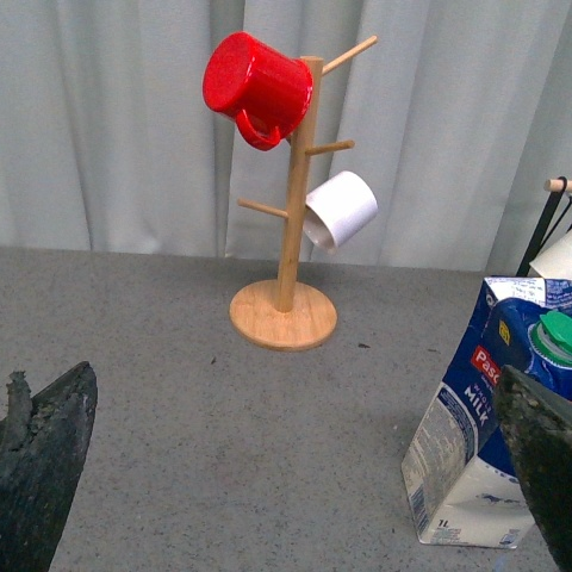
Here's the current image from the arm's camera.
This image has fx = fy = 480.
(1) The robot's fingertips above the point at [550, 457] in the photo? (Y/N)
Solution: Y
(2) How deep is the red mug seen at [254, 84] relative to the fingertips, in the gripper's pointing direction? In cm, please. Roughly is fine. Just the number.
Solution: 32
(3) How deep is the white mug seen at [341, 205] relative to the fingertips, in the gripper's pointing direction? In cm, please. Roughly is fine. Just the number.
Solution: 39
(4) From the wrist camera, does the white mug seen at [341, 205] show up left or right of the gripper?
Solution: right
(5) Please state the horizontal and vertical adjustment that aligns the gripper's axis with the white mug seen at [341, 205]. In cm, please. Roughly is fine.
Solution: right by 9; down by 10
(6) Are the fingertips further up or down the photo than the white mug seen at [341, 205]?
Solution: down
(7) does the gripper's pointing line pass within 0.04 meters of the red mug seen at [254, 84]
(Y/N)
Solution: Y
